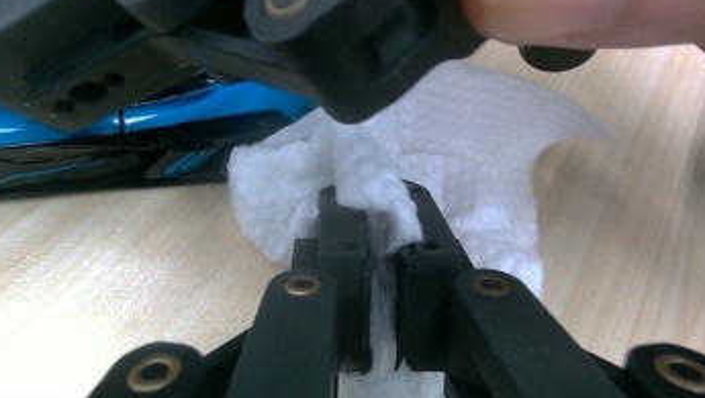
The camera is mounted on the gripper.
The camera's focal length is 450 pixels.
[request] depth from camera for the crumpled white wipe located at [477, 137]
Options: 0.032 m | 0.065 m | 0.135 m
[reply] 0.135 m
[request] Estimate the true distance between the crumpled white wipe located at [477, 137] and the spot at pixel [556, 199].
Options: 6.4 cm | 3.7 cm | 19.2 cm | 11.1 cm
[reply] 3.7 cm
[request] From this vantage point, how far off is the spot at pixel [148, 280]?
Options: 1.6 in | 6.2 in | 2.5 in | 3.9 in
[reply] 3.9 in
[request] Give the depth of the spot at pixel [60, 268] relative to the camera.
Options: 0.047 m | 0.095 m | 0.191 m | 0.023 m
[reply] 0.095 m
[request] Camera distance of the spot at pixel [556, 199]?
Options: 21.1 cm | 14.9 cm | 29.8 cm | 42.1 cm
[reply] 14.9 cm
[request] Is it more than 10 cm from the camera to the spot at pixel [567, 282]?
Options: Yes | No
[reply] Yes
